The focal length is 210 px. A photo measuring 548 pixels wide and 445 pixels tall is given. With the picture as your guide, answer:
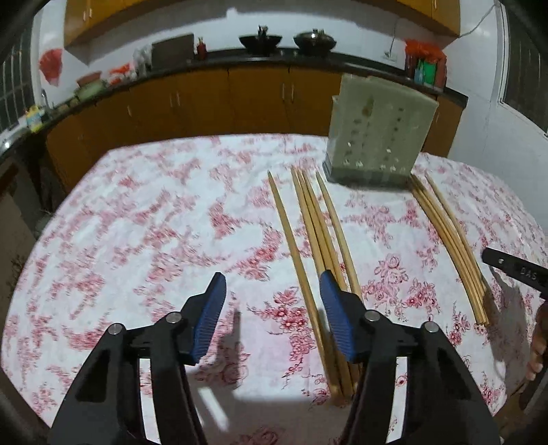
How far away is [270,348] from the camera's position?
0.133m

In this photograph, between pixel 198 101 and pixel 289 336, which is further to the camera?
pixel 198 101

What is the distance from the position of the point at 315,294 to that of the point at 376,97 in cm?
21.5

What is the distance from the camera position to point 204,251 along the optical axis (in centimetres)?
19.2

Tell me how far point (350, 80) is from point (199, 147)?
10.87 inches

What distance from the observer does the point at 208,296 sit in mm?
91

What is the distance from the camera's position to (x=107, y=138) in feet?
4.169

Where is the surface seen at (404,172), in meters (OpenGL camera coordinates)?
(0.192, 0.073, -0.261)

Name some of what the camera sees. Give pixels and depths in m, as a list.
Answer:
- pale green perforated utensil holder (376, 136): 0.224 m
- round table (137, 222): 0.214 m

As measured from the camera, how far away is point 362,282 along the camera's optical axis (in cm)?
17.2

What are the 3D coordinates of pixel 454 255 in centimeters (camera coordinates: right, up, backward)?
(21.9, -4.0, -18.4)

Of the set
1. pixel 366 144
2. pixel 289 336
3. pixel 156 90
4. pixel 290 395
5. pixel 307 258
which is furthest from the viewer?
pixel 156 90

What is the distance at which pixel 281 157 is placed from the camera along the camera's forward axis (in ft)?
1.048

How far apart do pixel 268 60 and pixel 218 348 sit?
1.413m

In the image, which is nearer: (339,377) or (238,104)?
(339,377)

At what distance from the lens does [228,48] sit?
132.6 centimetres

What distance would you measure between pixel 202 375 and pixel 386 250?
202 millimetres

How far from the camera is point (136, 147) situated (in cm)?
36.8
